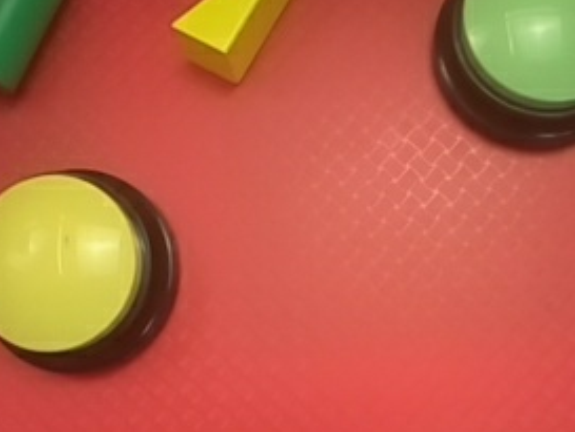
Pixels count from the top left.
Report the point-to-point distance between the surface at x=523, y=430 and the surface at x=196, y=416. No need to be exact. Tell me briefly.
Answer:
14 cm or so.
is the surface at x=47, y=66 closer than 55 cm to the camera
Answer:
Yep.
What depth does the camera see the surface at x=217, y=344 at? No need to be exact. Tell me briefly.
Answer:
About 30 cm from the camera.
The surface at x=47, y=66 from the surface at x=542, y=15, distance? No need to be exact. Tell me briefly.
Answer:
I get 22 cm.
